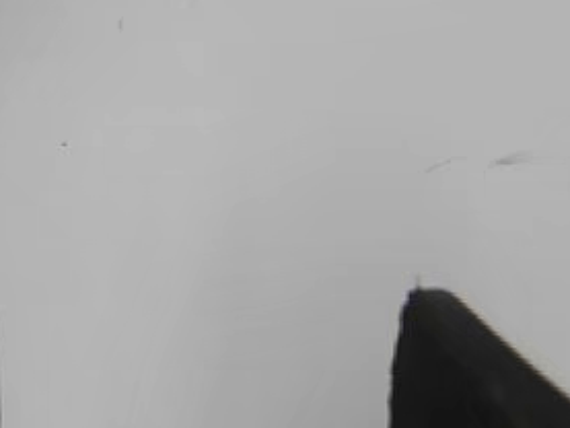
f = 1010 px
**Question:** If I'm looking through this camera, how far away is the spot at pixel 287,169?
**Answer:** 0.39 m

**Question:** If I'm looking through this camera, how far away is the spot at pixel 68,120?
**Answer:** 0.40 m

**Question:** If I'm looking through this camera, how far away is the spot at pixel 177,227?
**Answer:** 0.38 m

